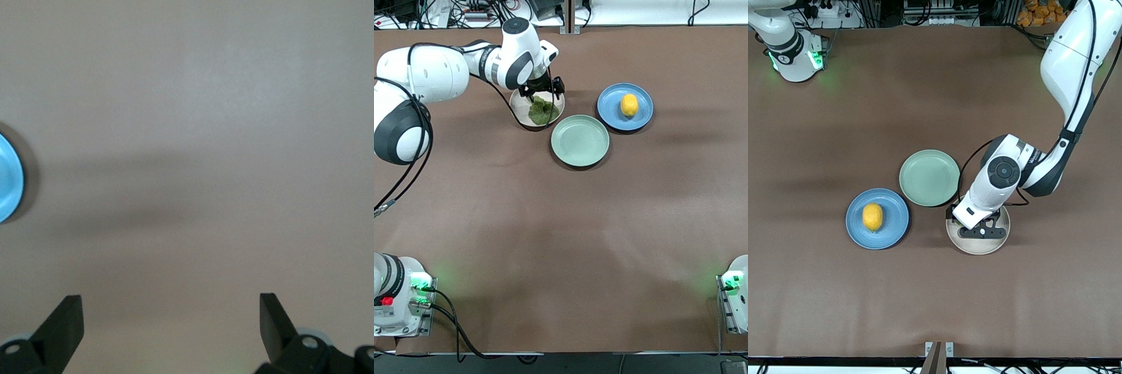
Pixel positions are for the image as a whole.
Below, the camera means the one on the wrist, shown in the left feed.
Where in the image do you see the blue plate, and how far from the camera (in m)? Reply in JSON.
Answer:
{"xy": [7, 200], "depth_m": 0.540}

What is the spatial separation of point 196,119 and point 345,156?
0.275 metres

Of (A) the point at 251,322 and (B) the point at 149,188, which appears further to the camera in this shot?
(A) the point at 251,322

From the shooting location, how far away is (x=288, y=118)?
51.9cm

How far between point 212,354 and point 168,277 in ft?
0.651

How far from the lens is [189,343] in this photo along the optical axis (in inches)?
24.34

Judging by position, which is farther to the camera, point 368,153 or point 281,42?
point 368,153

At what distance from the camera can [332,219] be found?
1.832ft

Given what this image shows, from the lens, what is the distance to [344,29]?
48.8cm

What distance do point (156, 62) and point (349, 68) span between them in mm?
324

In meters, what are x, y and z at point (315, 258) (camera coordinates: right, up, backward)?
(0.247, -0.138, -0.575)

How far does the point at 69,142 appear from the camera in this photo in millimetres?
530

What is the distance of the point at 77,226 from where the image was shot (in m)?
0.564

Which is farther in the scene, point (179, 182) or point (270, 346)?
point (179, 182)

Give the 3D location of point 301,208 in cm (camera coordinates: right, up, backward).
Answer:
(21.3, -4.0, -55.4)

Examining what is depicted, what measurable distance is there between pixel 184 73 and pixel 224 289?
41.1 centimetres

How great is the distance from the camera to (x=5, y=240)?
570mm

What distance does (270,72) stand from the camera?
50.3cm
